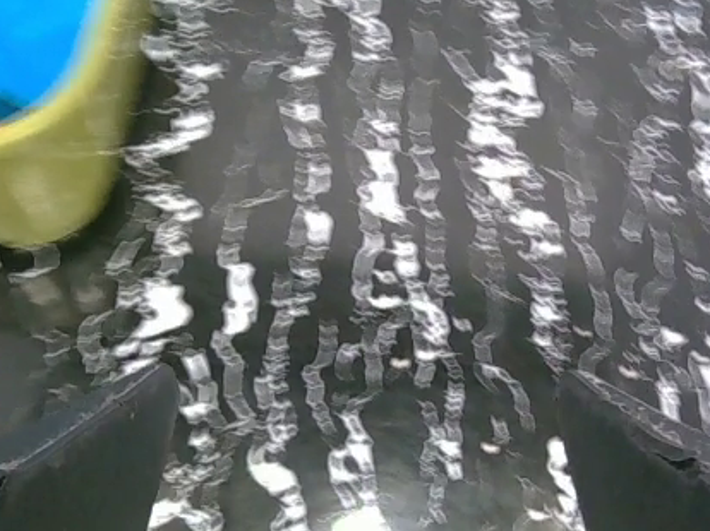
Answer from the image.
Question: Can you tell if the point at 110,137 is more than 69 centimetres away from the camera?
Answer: no

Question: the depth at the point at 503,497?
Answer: about 47 centimetres

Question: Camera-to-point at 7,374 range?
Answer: about 44 centimetres

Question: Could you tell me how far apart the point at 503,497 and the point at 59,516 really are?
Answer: about 42 centimetres

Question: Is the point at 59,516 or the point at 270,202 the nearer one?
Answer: the point at 59,516

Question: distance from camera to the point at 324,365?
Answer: about 48 centimetres

